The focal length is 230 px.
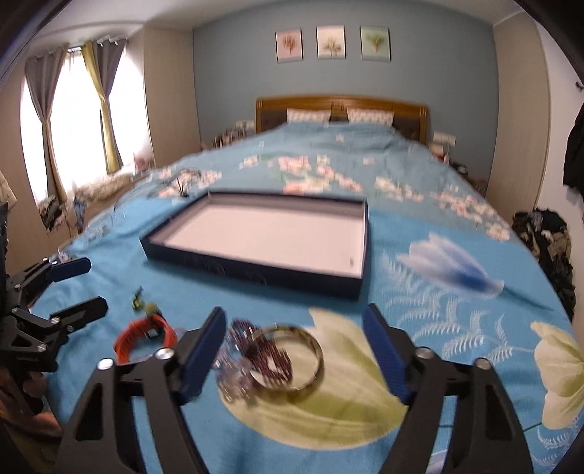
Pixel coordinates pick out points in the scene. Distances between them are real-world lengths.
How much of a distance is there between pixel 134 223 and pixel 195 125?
9.243 ft

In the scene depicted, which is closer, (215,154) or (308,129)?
(215,154)

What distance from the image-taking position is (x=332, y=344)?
174 millimetres

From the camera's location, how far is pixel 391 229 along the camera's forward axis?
0.312 m

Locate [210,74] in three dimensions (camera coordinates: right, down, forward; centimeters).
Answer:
(-104.8, -225.0, 201.6)

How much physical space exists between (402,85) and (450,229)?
2146mm

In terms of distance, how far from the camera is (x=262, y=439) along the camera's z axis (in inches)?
4.32

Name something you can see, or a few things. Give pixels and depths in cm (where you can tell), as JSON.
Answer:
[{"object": "orange band", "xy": [142, 337]}, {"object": "shallow dark-blue box", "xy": [256, 268], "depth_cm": 22.3}, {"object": "gold bangle", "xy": [288, 357]}, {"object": "wooden headboard", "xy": [341, 106], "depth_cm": 181.1}]

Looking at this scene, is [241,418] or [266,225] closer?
[241,418]

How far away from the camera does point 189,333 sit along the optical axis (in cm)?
8.3

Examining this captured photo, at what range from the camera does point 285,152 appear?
3.138ft

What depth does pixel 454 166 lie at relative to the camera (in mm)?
1736

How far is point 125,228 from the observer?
14.35 inches

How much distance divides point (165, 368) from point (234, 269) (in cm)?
17.6

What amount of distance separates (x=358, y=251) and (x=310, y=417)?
20.5cm

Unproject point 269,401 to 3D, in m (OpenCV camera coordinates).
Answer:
(-0.017, 0.107, 0.135)

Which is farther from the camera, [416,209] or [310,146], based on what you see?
[310,146]

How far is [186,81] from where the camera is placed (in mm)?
1991
